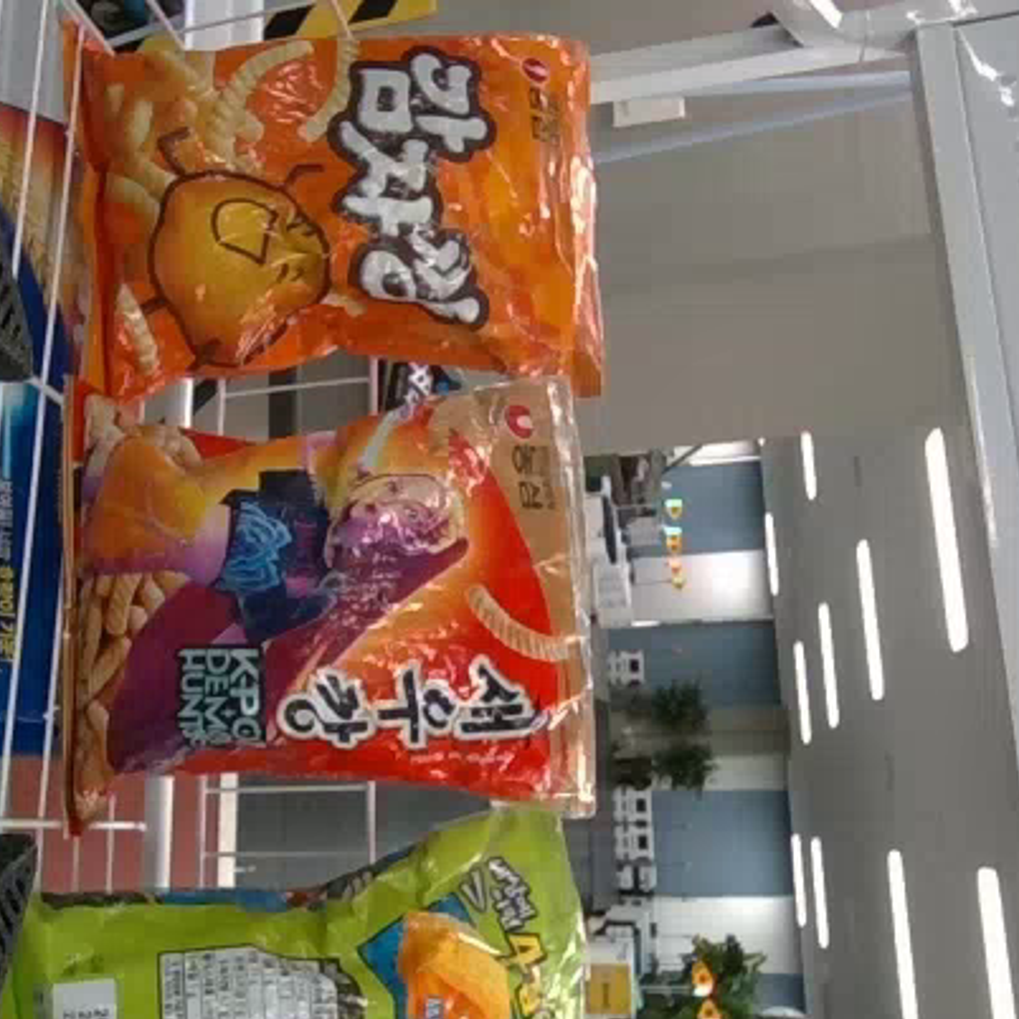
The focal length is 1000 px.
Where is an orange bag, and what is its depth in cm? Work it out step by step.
Location: (297, 201)
Opposite edges: (83, 219), (592, 214)
Size in pixels = sqrt((592 - 83)^2 + (219 - 214)^2) = 509 px
Actual size: about 21.5 cm
Distance from the camera = focal length * actual size / size in pixels = 1000 * 21.5 / 509 = 42.2 cm
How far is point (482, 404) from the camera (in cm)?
38.5
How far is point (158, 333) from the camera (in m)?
0.40
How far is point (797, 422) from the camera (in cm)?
212.2
